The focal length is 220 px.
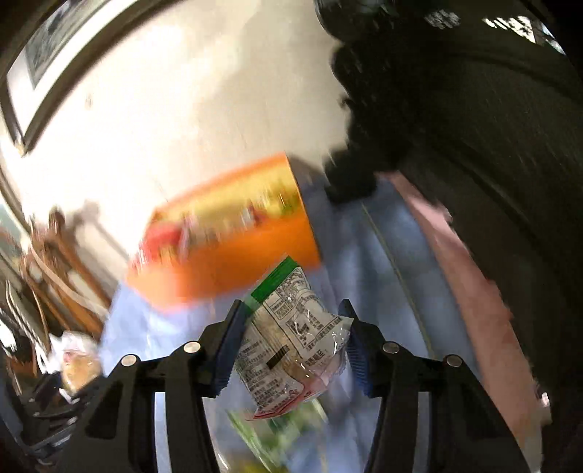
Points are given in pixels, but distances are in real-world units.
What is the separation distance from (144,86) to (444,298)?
651 millimetres

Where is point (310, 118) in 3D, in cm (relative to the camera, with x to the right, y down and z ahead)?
(3.6, -25.9, 39.7)

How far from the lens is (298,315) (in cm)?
10.6

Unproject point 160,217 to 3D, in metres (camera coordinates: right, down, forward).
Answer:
(-0.314, -0.072, 0.463)

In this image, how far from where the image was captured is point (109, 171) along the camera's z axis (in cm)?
40.3

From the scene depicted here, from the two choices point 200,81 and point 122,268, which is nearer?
point 200,81

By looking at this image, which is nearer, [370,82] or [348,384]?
[348,384]

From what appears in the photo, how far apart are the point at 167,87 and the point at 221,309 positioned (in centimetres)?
44.4

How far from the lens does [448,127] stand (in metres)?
0.252

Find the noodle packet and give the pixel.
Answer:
(295,338)

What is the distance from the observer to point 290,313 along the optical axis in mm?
107

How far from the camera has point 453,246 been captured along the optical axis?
0.300m

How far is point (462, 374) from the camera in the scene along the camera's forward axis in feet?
0.163

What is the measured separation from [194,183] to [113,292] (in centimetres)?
68.6

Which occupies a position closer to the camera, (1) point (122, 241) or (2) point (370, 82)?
(2) point (370, 82)

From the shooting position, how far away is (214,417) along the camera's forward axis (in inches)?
8.80

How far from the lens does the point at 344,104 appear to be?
31.0cm

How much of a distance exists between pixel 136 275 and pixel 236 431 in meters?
0.284
